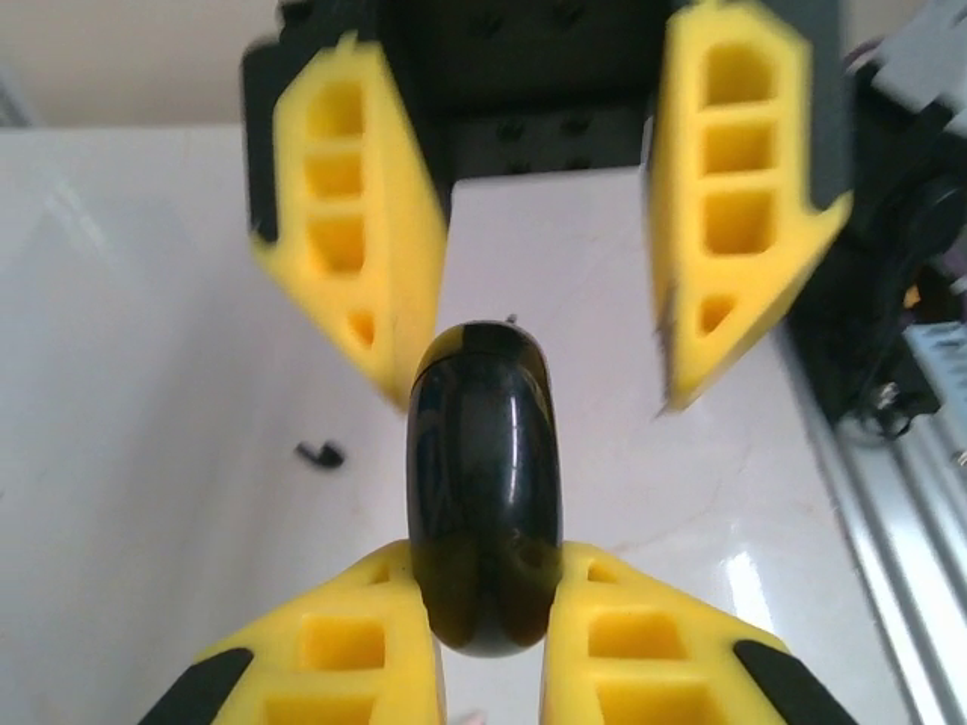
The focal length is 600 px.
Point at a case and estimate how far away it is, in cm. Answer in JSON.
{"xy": [484, 453], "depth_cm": 7.0}
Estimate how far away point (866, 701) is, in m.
0.266
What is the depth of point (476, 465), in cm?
7.0
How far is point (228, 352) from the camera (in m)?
0.409
